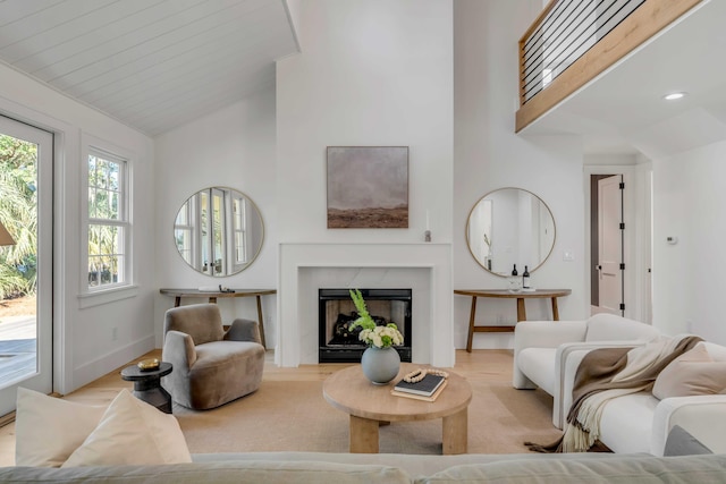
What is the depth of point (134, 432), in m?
1.012
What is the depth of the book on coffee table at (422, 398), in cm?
224.8
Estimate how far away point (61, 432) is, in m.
1.031
